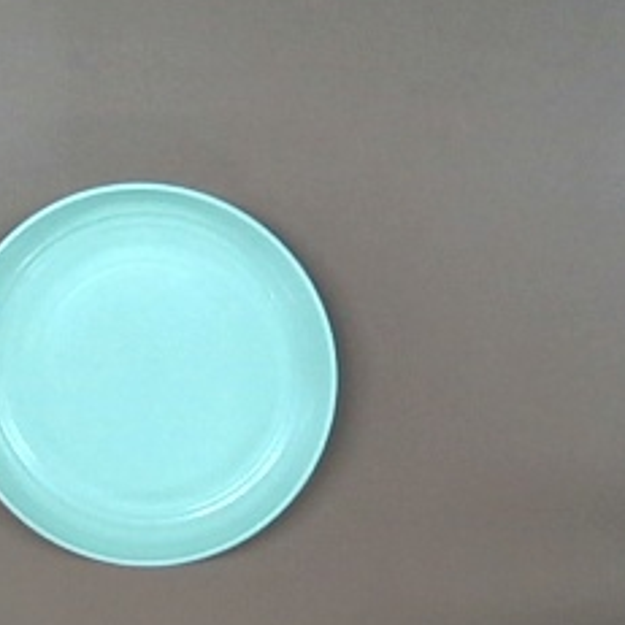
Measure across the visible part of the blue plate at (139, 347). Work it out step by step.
True size: about 19.7 cm
Edges: (144, 185), (144, 564)
Size in pixels = 564 - 185 = 379 px
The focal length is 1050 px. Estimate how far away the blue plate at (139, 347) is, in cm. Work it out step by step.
Distance = focal length * true size / size in pixels = 1050 * 19.7 / 379 = 54.6 cm
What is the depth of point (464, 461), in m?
0.57
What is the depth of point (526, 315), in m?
0.55
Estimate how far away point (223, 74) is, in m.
0.53
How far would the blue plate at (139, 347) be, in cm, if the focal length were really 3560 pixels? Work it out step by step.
Distance = focal length * true size / size in pixels = 3560 * 19.7 / 379 = 185.0 cm
